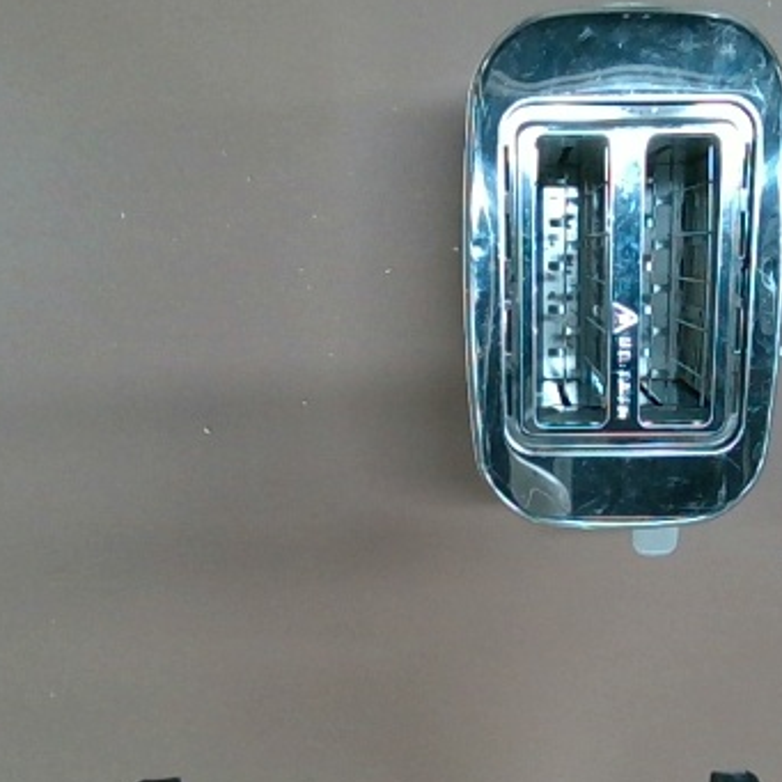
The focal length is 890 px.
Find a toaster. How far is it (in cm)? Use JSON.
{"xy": [629, 260], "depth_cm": 41.8}
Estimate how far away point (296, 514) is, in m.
0.64
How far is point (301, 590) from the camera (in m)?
0.65
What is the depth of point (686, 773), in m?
0.68
